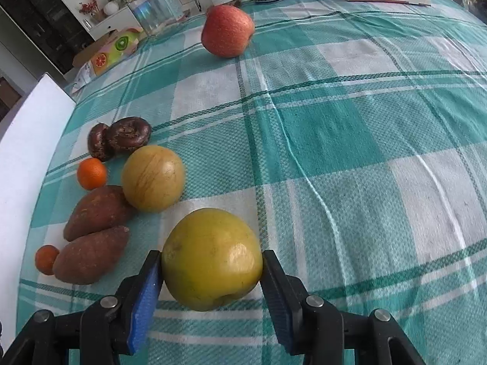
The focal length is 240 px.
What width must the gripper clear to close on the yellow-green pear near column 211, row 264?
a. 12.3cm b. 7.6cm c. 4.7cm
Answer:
c. 4.7cm
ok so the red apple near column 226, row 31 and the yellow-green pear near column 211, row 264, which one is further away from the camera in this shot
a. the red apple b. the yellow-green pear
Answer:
a. the red apple
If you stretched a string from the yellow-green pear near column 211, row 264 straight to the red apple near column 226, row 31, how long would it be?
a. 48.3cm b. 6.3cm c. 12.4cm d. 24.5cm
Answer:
d. 24.5cm
